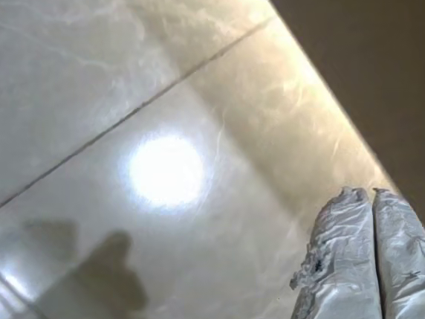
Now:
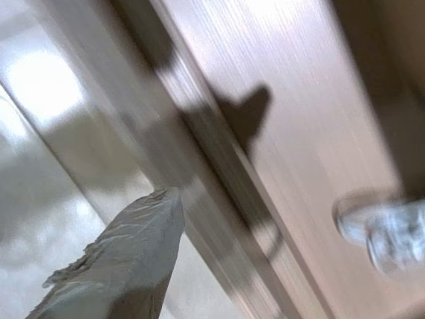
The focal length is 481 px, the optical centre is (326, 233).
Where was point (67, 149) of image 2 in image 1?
[61, 316]
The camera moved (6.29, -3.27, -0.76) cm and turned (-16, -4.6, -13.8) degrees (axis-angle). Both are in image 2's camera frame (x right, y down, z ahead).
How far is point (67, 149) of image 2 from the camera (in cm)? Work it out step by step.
Match in image 1: (61, 316)
Lens distortion: small
Without the rotation = (61, 316) rotated by (16, 4.6, 13.8) degrees = (111, 122)
Disparity in x = 111 - 67 = 44 px
Pixels from centre = 111 - 326 = -215 px
Depth = (focal length * move right - pixels from centre * move ahead) / disparity = (481 * 6.29 - (-215) * (-0.76)) / 44 = (3025.49 - 163.4) / 44 = 2862.09 / 44 = 65.0 cm
